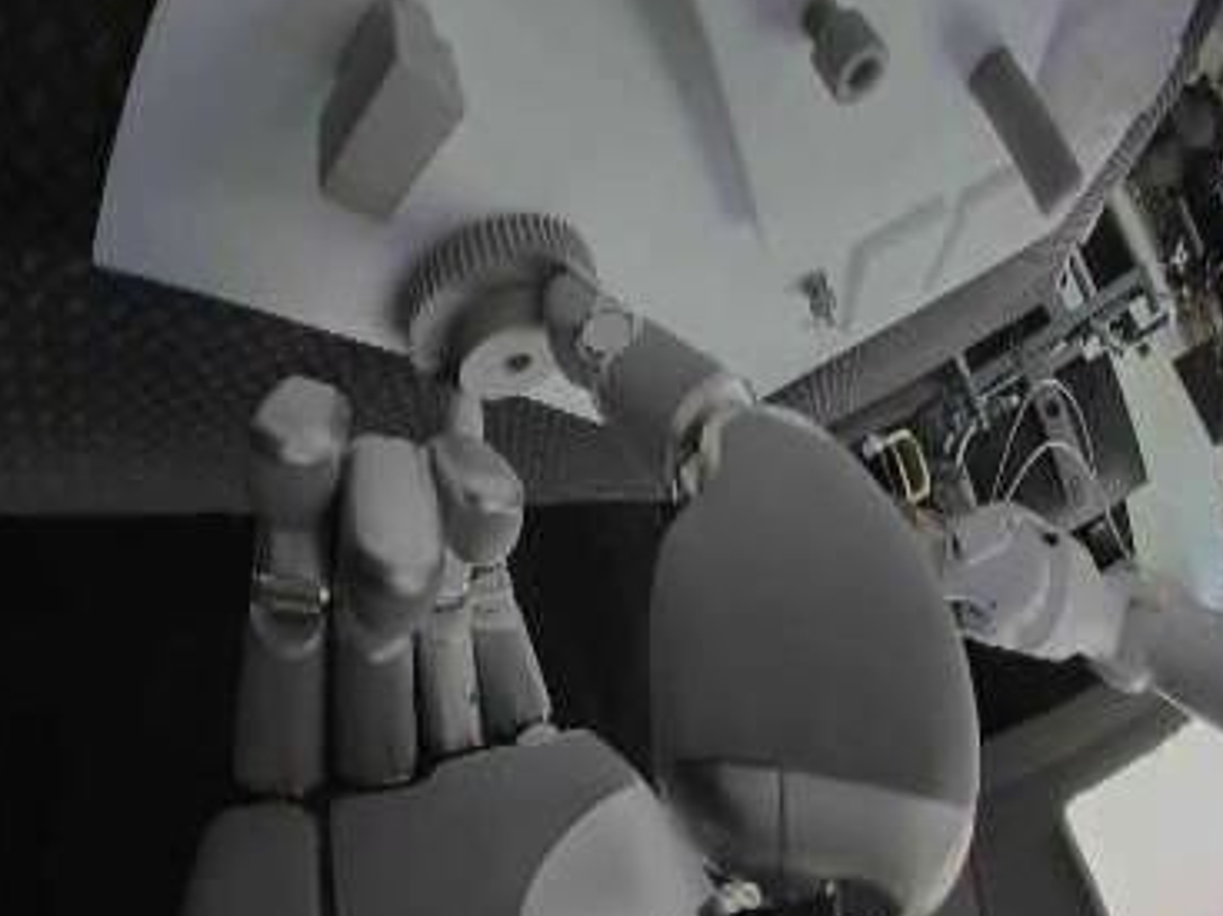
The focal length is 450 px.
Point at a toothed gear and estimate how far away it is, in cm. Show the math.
Location: (494, 254)
Edge pixels: (408, 327), (569, 227)
Size in the image = √((569 − 408)² + (327 − 227)²) = 190 px
Actual size ≈ 4.9 cm
Distance = focal length × actual size ÷ size in the image = 450 × 4.9 ÷ 190 = 11.6 cm
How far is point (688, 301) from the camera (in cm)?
17.8
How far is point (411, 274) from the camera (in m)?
0.117
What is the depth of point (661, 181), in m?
0.114
